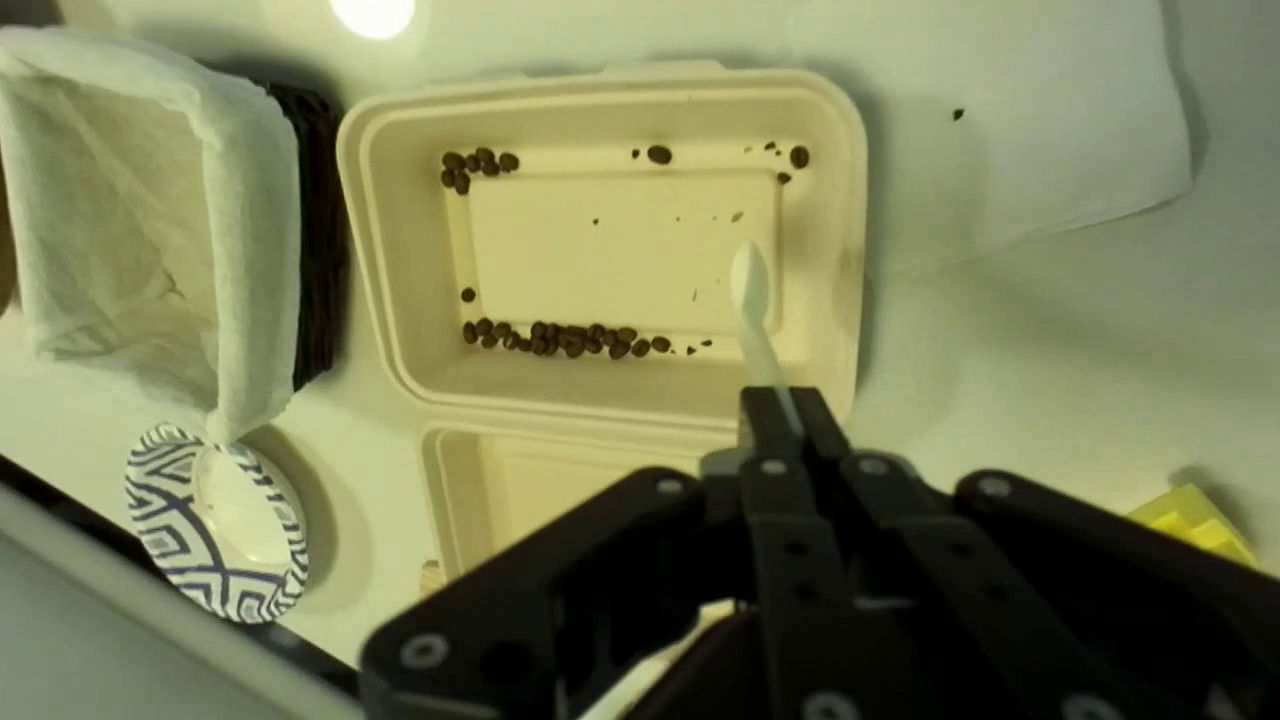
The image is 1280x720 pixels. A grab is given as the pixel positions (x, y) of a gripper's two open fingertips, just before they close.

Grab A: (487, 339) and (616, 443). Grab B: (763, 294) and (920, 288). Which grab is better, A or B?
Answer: B

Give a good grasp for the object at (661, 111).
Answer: [[585, 326], [623, 461]]

